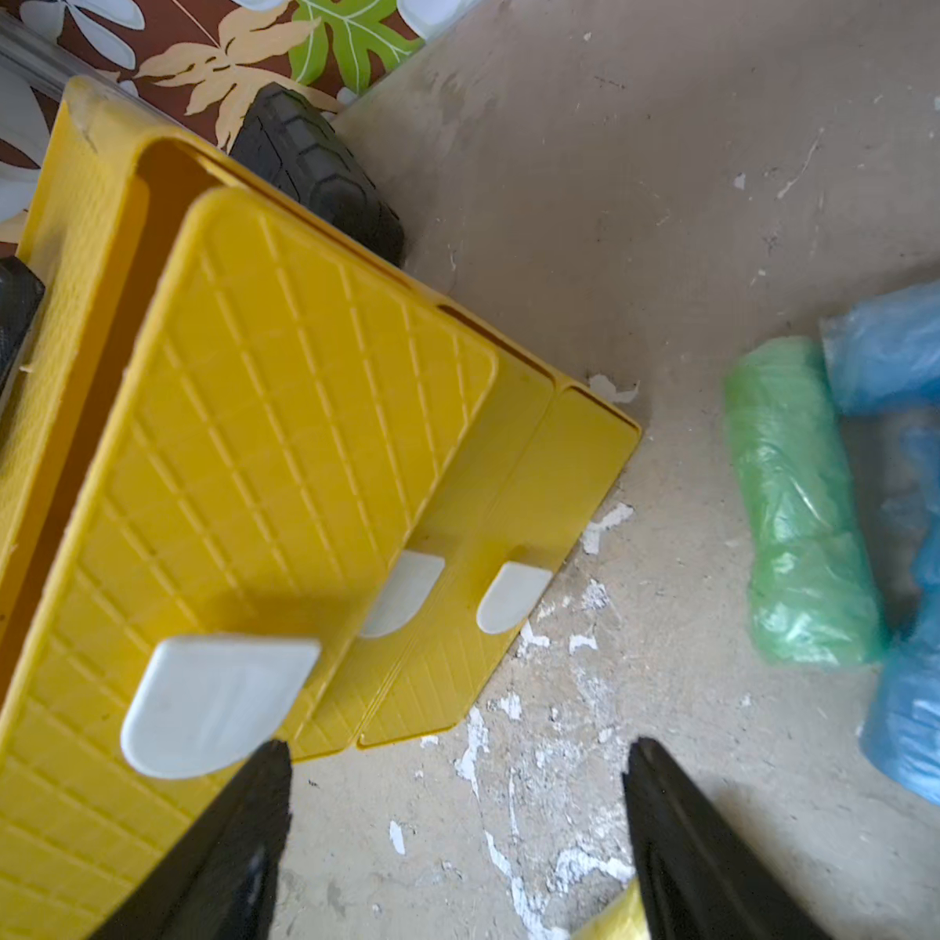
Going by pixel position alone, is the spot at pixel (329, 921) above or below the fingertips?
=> Below
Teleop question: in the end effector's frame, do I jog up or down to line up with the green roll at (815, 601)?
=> Down
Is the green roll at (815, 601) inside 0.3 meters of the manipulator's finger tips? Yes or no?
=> Yes
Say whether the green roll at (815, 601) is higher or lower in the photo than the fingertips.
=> Higher
